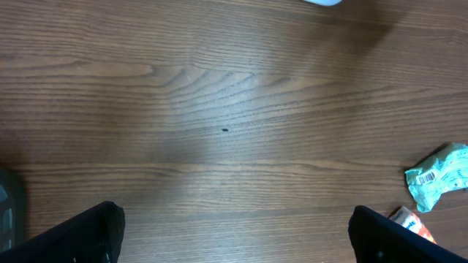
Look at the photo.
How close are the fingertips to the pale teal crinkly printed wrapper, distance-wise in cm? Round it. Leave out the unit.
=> 43
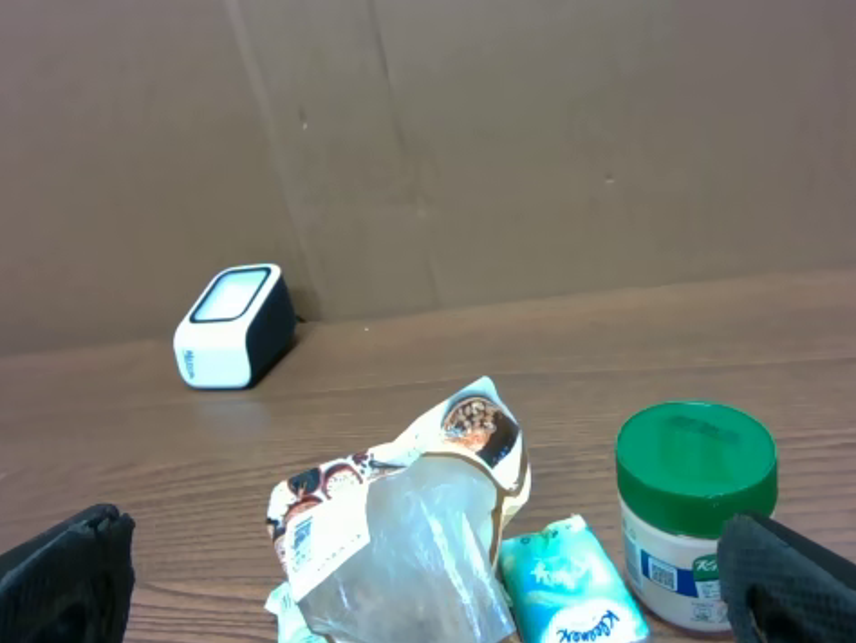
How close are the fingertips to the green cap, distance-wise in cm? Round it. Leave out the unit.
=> 19
